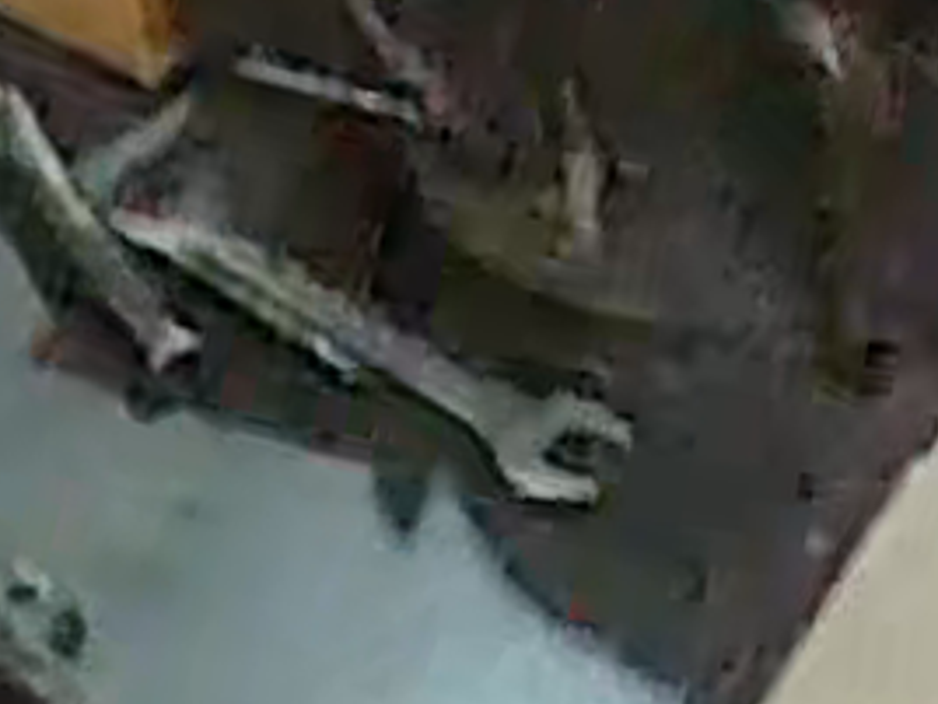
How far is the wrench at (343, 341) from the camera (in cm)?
67.6
